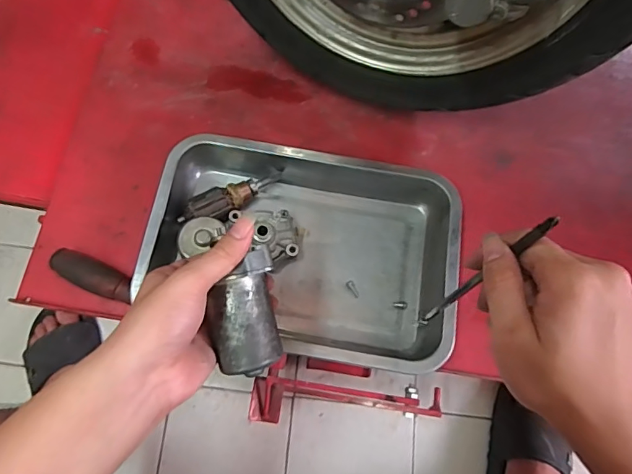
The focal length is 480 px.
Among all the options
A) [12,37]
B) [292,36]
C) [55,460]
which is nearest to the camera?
[55,460]

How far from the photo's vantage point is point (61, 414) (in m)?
0.255

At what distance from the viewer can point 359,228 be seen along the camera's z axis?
536 millimetres

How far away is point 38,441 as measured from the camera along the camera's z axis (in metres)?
0.248

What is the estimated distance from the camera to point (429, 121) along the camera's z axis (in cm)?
58.3

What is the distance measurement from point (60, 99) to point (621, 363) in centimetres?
60.6

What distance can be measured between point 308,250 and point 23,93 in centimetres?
39.8

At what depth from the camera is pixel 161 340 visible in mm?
282

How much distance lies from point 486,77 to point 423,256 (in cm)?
19.0

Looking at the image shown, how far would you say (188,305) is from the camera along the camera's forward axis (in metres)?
0.293

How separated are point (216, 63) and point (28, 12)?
0.263 metres

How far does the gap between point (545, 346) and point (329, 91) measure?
41.4 cm

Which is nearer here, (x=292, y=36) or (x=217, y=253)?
(x=217, y=253)

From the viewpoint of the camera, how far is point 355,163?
0.530 metres

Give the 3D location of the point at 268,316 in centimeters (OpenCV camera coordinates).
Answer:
(-3.5, 5.9, 35.0)

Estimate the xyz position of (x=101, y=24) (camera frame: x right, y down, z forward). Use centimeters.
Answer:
(-27.7, -27.5, 59.8)

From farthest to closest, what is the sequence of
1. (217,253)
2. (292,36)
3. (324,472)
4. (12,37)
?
(324,472), (12,37), (292,36), (217,253)

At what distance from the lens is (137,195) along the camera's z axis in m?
0.535

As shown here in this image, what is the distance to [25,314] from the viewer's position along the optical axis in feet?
2.587

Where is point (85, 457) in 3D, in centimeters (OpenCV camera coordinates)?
(-12.7, 12.2, 25.5)

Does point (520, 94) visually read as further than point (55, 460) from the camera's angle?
Yes

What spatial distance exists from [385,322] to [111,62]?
457 mm
